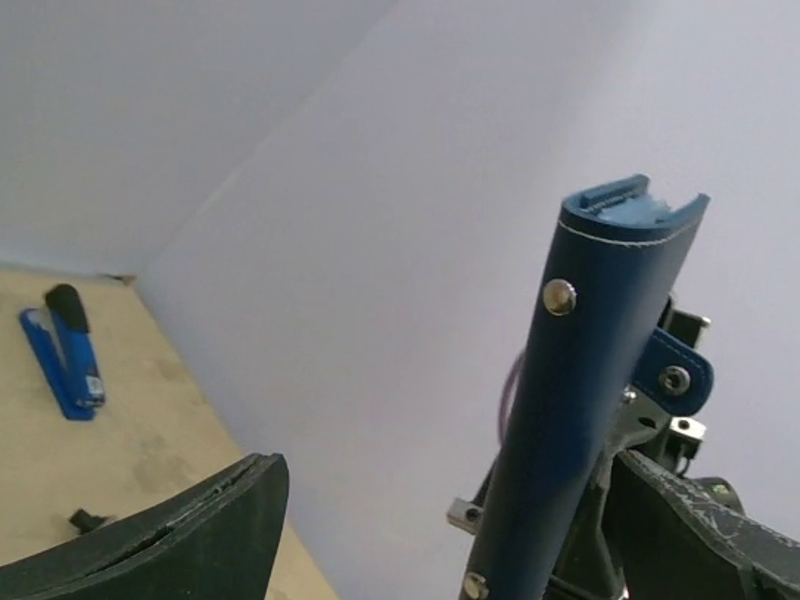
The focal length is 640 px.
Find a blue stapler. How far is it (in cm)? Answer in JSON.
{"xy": [55, 323], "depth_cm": 67.3}
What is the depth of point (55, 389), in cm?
65.9
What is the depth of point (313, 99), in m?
0.865
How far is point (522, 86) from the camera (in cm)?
77.9
